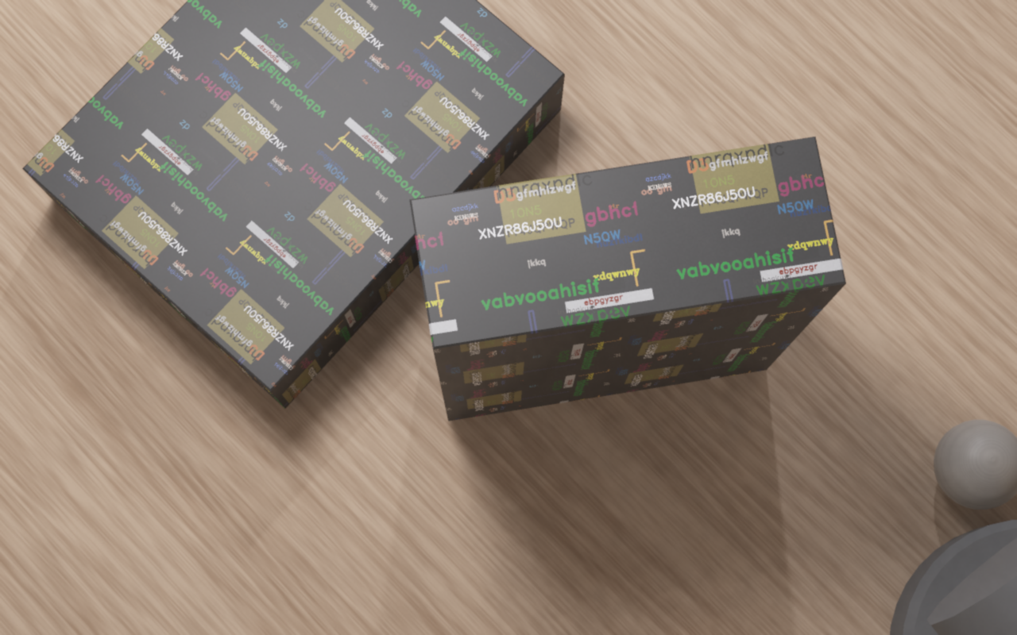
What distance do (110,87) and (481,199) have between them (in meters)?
0.24

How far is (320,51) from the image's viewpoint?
80.3cm

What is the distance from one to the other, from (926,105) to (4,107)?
47.0cm

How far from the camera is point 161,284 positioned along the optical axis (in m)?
0.78

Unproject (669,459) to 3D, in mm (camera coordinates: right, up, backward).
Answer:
(79, -70, -820)

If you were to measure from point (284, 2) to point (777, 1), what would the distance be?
0.835 ft

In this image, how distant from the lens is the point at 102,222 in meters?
0.79

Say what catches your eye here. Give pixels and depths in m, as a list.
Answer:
- ball (977,464): 0.779 m

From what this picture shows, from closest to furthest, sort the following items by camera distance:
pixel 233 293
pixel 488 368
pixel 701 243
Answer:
pixel 701 243, pixel 488 368, pixel 233 293

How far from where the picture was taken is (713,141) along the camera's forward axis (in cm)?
85.3

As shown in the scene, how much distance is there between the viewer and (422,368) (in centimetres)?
82.8

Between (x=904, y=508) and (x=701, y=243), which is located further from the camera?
(x=904, y=508)

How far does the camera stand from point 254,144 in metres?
0.79

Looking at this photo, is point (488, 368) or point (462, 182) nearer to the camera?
point (488, 368)

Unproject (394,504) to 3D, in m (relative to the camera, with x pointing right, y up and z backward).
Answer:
(-0.055, -0.091, -0.815)

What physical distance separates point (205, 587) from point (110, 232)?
176mm

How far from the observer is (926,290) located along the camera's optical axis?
83.8 centimetres

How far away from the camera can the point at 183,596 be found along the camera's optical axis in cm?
80.6
